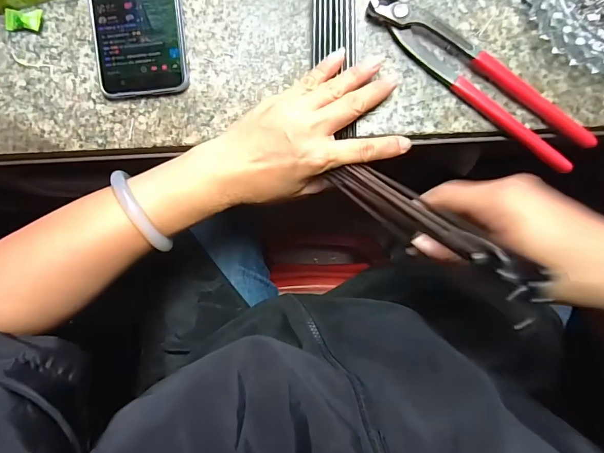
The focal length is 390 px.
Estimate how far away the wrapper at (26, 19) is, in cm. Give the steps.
Edges: (4, 20), (42, 20)
Real size ≈ 3.3 cm
Size in pixels = 42 - 4 = 38 px
Depth = focal length × real size / size in pixels = 390 × 3.3 / 38 = 33.9 cm
